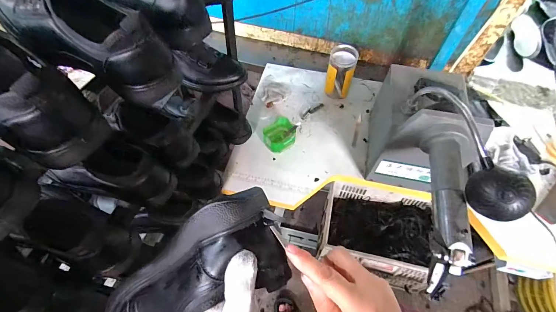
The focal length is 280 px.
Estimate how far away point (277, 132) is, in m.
0.824
